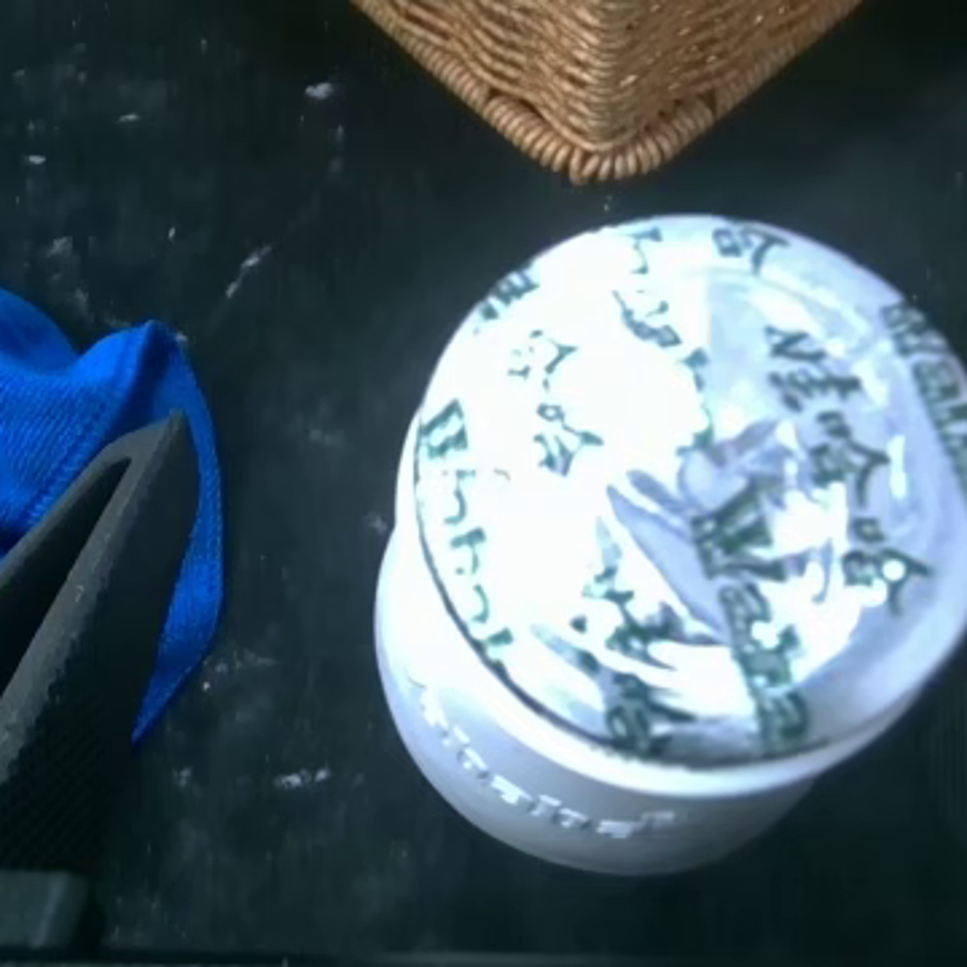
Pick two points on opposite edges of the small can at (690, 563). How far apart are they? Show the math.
Actual size ~ 4.8 cm
Opposite edges: (459, 332), (870, 742)
Size in the image = sqrt((870 - 459)**2 + (742 - 332)**2) = 581 px
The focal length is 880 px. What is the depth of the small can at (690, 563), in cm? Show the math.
Depth = focal length * actual size / size in the image = 880 * 4.8 / 581 = 7.3 cm
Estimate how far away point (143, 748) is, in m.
0.187
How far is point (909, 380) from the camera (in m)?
0.075
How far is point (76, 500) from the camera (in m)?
0.105
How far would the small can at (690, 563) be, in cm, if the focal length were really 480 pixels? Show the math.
Depth = focal length * actual size / size in the image = 480 * 4.8 / 581 = 4.0 cm
